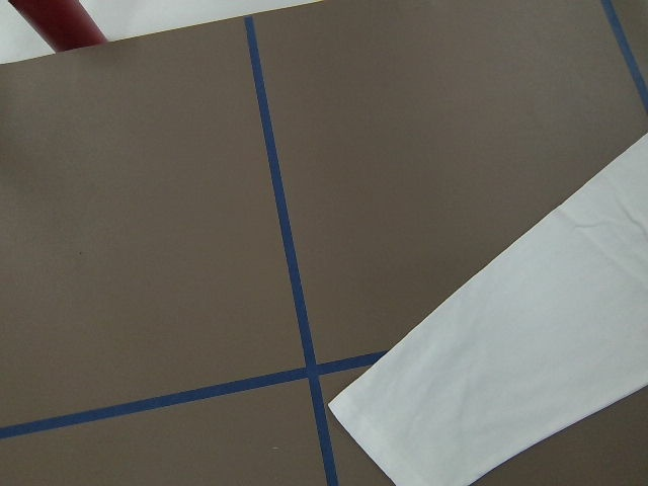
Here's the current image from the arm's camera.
[request] depth from camera for pixel (x=129, y=359)
Measure in mm. Answer in JSON.
[reply] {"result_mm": 449}
[request] If I'm looking through this camera, how far away is pixel (x=337, y=311) (mm)? Answer in JSON.
[reply] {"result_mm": 454}
[request] What's the depth to pixel (x=196, y=223) (mm)? Answer in JSON.
[reply] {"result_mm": 480}
[request] From the camera, how far is pixel (x=25, y=120) (mm)? Answer in JSON.
[reply] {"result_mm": 515}
[request] I'd like to know the distance between pixel (x=129, y=359) and pixel (x=196, y=223). Measure in mm. Answer in JSON.
[reply] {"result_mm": 147}
[request] Give the depth of pixel (x=87, y=396) relative to the camera. Measure in mm. Answer in JSON.
[reply] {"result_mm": 442}
